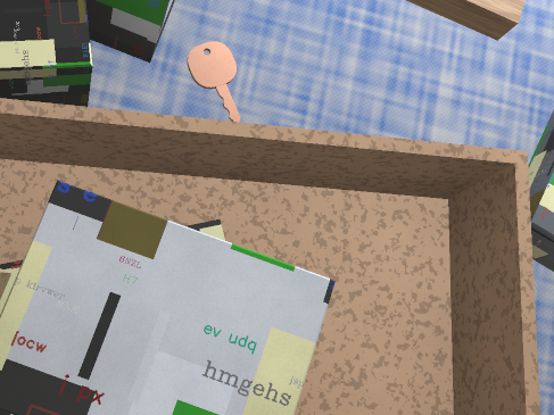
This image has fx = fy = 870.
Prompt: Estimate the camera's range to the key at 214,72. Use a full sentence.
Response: Measured from the camera, the key at 214,72 is 47.3 centimeters away.

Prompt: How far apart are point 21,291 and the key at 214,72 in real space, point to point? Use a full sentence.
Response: As the crow flies, point 21,291 to the key at 214,72 is 17.7 centimeters.

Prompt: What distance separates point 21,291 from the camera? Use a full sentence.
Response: Point 21,291 appears at a camera distance of 35.3 centimeters.

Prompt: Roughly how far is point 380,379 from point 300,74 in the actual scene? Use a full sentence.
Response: Measured point to point, point 380,379 and point 300,74 are 17.1 centimeters apart.

